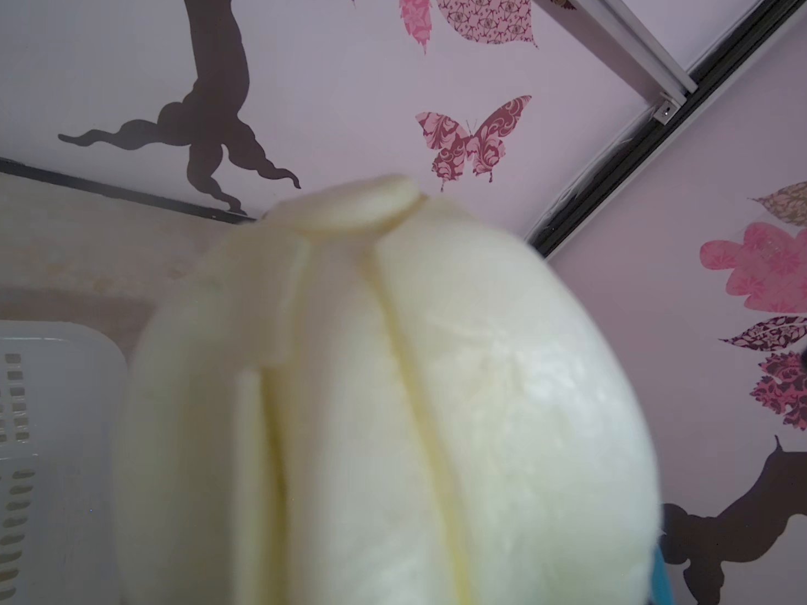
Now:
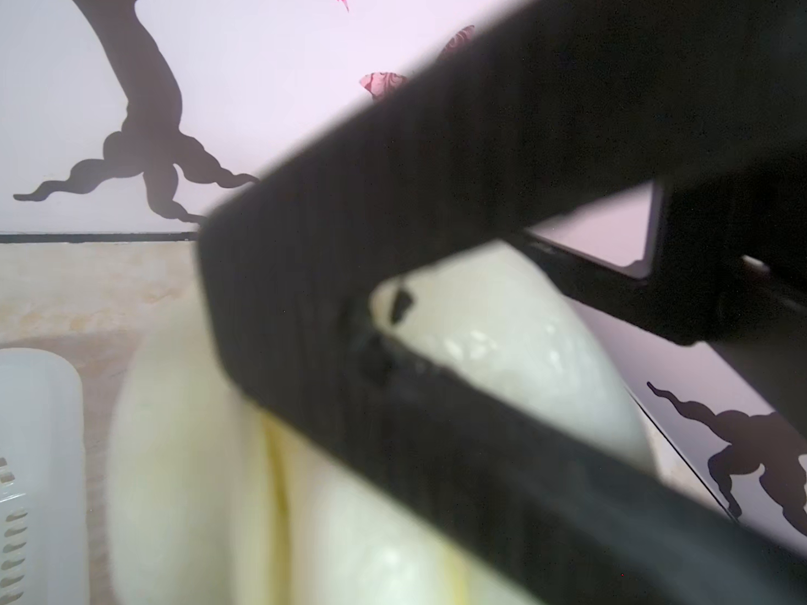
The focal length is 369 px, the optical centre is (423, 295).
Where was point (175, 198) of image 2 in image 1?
[214, 175]
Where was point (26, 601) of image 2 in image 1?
[24, 563]
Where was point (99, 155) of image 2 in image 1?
[154, 119]
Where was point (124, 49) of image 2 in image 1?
[210, 33]
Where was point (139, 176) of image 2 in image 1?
[186, 148]
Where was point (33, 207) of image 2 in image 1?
[74, 149]
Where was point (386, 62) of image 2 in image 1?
[444, 107]
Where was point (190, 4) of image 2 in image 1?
[284, 11]
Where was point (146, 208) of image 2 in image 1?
[183, 178]
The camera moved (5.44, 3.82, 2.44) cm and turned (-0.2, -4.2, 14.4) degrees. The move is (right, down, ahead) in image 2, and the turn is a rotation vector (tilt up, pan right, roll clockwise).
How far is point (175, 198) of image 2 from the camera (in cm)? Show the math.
Match in image 1: (214, 175)
Lens distortion: small, but non-square pixels can throw off triangulation
Depth ~ 47.8 cm
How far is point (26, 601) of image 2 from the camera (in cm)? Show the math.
Match in image 1: (24, 563)
Lens distortion: small, but non-square pixels can throw off triangulation
Depth ~ 22.4 cm
